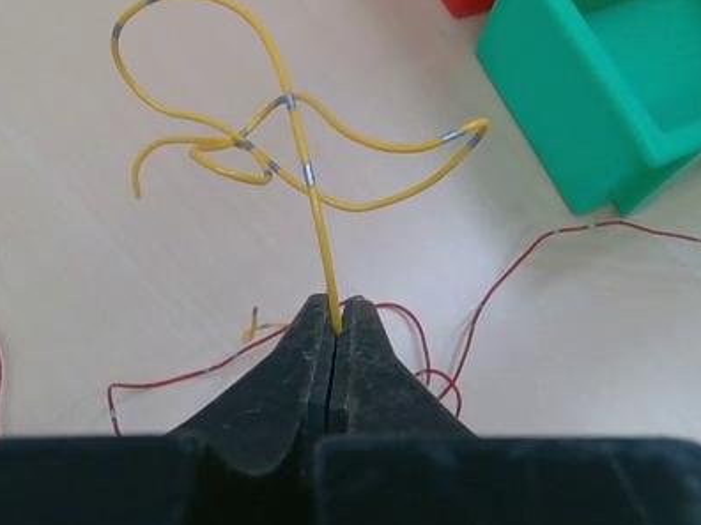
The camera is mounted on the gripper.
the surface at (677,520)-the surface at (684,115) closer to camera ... The surface at (677,520).
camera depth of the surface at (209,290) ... 29.2 cm.
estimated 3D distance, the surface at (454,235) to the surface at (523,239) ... 3.3 cm.
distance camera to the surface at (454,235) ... 31.3 cm.
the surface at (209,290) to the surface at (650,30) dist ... 26.9 cm.
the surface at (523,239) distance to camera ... 31.6 cm.
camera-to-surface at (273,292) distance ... 29.5 cm.
